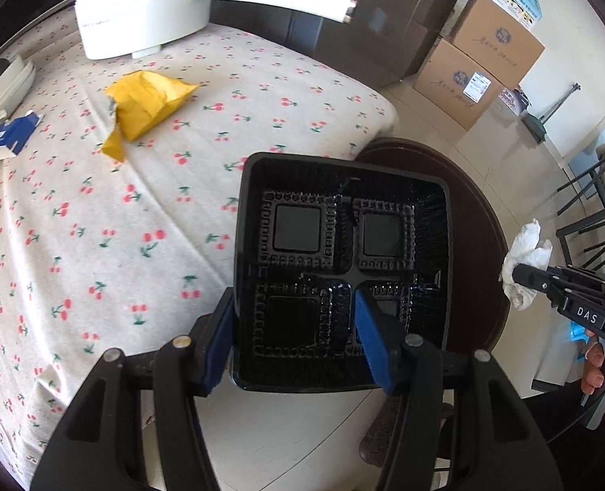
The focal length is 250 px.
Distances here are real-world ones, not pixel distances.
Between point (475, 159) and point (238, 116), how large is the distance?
3.202 ft

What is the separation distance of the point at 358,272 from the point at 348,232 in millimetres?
23

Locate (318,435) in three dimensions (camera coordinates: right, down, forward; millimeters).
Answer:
(32, 362, 367)

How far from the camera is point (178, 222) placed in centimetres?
13.1

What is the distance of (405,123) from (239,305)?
0.84 metres

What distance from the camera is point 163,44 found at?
22.2cm

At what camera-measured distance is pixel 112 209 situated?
0.408 ft

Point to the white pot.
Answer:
(142, 13)

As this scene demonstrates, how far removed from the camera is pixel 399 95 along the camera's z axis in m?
0.79

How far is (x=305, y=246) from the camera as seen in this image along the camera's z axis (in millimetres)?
135

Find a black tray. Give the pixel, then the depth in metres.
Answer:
[342,255], 0.136 metres

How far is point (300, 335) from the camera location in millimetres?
129

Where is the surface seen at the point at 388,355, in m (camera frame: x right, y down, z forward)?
(0.028, 0.037, 0.073)

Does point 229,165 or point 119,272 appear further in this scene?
point 229,165

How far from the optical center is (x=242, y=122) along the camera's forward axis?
0.18 m

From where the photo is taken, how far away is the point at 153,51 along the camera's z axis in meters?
0.21

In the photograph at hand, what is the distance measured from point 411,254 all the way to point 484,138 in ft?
3.99

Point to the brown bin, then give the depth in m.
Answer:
(474,235), 0.276 m

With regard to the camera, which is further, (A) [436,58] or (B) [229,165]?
(A) [436,58]

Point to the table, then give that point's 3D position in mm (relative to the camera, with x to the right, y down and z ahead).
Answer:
[85,219], at (-144, -15, 117)

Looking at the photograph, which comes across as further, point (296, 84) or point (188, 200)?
point (296, 84)
